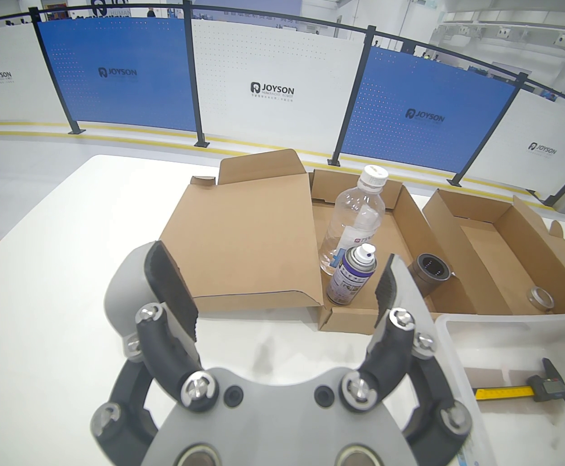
please estimate depth for pixel column 271, row 127
Measure in centimeters. Digits only.
Answer: 223
How far away from the viewer does pixel column 185, row 88 sit, in centimeters? Digits only.
Answer: 202
Between pixel column 110, row 122 and pixel column 142, row 64, how far is it, in centimeters? Digits only.
Answer: 78
